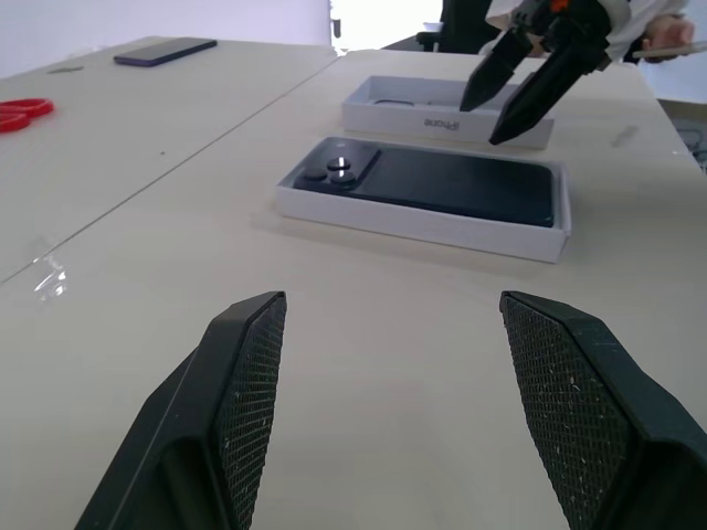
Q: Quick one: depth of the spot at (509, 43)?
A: 30.7 centimeters
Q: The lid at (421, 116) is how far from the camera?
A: 38.0 centimeters
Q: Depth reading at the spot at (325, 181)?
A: 27.8 centimeters
